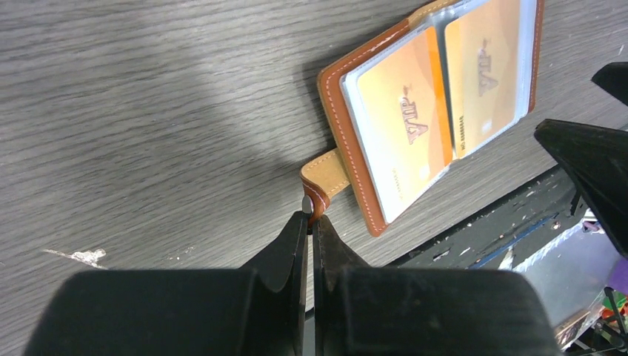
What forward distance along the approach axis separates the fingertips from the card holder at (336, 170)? 2.7 cm
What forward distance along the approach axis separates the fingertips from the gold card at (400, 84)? 5.3 cm
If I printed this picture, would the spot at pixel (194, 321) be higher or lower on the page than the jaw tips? Lower
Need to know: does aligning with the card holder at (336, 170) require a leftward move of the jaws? No
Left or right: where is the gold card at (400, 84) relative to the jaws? Right
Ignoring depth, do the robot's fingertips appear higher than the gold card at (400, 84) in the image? No
